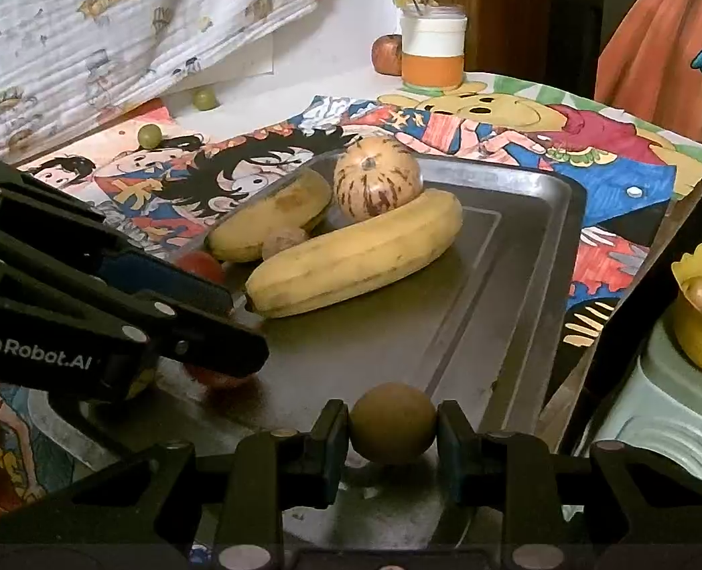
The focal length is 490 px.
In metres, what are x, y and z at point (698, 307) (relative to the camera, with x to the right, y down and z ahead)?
(0.421, 0.026, 0.505)

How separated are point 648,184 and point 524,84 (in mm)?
338

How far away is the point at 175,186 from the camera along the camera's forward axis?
1.229 feet

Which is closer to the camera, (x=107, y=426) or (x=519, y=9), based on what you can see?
(x=107, y=426)

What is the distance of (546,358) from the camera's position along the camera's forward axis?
17.8cm

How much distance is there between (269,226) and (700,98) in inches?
26.52

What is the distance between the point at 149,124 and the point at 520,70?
561 millimetres

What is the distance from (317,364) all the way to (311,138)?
29.3cm

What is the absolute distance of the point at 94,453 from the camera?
161mm

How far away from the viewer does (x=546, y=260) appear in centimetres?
24.1

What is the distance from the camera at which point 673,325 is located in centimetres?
55.4

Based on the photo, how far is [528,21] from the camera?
2.184ft

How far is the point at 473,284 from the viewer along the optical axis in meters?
0.24

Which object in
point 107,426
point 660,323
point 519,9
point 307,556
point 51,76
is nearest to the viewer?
point 307,556

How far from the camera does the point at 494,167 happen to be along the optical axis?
33.2 centimetres

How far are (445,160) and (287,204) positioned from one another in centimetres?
13.2

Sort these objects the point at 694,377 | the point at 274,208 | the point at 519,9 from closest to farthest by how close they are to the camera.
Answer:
the point at 274,208
the point at 694,377
the point at 519,9

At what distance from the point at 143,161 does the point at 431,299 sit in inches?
12.87

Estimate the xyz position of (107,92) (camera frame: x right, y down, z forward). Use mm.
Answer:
(-254, -197, 447)

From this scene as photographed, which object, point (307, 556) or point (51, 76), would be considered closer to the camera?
point (307, 556)

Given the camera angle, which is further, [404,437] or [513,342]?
[513,342]

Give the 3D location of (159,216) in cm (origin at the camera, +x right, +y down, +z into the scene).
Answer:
(-13.6, -4.8, 33.3)

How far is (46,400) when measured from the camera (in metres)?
0.18
